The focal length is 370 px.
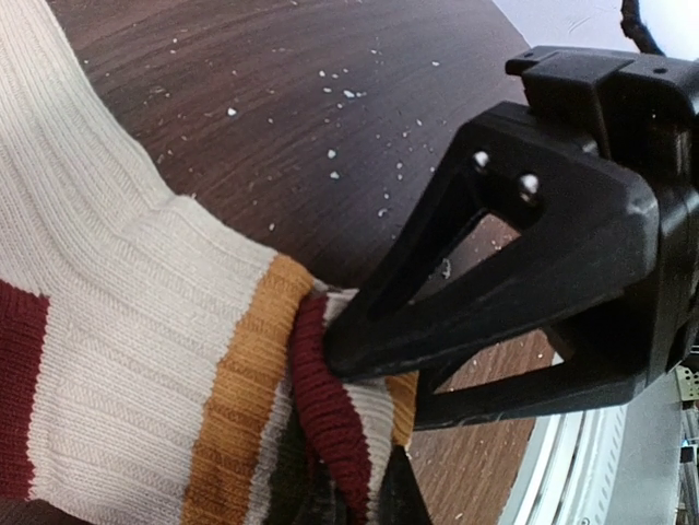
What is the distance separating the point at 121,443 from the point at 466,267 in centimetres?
15.0

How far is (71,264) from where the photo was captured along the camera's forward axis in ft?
0.228

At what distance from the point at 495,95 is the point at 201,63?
23.3 centimetres

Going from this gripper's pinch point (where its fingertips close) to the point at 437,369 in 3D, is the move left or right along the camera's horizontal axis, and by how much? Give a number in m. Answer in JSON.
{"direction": "right", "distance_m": 0.024}

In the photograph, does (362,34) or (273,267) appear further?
(362,34)

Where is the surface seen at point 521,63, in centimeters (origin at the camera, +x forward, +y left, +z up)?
(8.3, -4.4, 5.7)

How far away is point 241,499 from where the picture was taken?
0.077 meters

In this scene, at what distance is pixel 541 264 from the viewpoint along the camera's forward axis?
5.9cm

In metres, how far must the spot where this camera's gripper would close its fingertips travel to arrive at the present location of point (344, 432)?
0.023

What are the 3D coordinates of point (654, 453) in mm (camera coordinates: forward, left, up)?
(311, -360, -221)

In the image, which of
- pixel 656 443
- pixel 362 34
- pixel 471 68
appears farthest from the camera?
pixel 656 443

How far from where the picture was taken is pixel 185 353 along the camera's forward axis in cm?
8.0

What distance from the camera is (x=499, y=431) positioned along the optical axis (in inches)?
5.86

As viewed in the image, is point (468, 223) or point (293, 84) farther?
point (293, 84)

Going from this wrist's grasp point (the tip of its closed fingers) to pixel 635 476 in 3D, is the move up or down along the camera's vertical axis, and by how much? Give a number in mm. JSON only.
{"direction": "down", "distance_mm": 145}

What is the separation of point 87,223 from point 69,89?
0.154 feet

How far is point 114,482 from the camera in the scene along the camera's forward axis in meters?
0.062

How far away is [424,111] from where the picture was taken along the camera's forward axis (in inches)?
7.32

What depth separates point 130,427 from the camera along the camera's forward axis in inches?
2.66

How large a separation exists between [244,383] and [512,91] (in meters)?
0.333

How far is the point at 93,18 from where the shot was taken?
89 mm

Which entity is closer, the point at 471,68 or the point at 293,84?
the point at 293,84

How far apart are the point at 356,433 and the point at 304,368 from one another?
2.1 centimetres

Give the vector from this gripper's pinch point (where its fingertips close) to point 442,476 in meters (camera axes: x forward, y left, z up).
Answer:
(0.030, -0.031, -0.026)

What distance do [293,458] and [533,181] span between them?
3.48 inches

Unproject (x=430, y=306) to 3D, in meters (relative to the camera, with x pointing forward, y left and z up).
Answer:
(0.075, -0.015, -0.007)

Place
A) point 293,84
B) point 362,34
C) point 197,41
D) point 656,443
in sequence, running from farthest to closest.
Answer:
point 656,443, point 362,34, point 293,84, point 197,41
